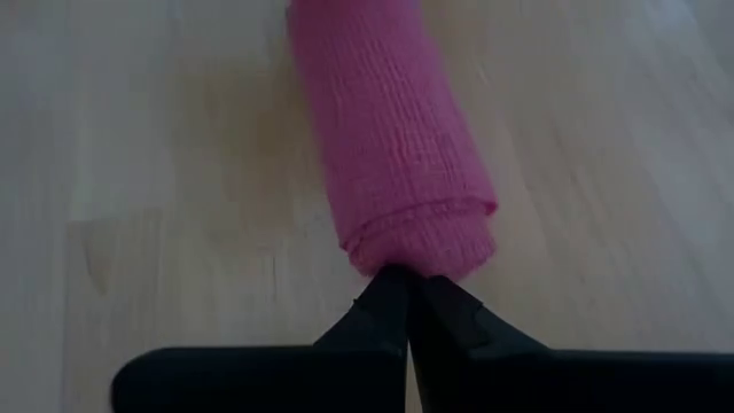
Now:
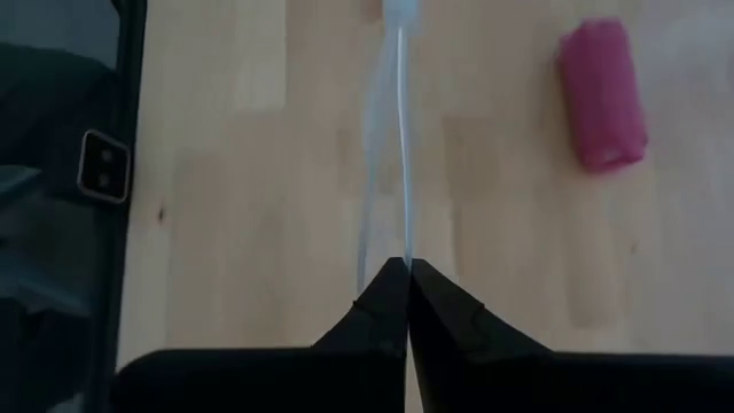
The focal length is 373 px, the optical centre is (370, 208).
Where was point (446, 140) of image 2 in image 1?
[76, 290]
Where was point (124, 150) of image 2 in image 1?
out of view
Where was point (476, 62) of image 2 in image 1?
[152, 110]
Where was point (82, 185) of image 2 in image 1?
out of view
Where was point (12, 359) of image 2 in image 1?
out of view
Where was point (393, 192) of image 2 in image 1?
out of view
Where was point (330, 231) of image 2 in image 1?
out of view
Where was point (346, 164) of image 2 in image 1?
out of view
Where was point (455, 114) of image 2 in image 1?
[101, 226]
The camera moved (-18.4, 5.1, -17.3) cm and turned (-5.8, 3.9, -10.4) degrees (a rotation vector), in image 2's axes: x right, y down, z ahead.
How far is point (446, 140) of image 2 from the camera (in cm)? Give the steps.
In image 1: (76, 290)
Lens distortion: small
Without the rotation = (76, 290) rotated by (5.8, -3.9, 10.4) degrees = (29, 196)
Parallax in x = 29 − 446 = -417 px
Pixels from centre = 29 − 370 = -341 px
Depth = (focal length × move right − pixels from centre × move ahead) / parallax = (373 × (-18.4) − (-341) × (-17.3)) / (-417) = (-6863.2 − 5899.3) / (-417) = -12762.5 / (-417) = 30.6 cm
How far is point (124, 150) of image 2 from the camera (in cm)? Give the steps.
In image 1: out of view, so can't triangulate
Depth by eye ≈ 28.5 cm
